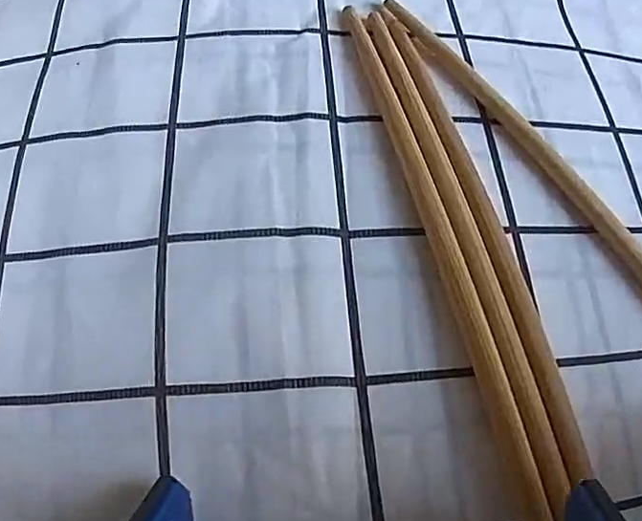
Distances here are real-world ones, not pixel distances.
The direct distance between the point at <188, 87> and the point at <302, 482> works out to 120 mm.
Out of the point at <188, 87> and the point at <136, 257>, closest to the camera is the point at <136, 257>.
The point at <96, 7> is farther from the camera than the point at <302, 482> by 64 mm.
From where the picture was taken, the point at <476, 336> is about 136 mm away.
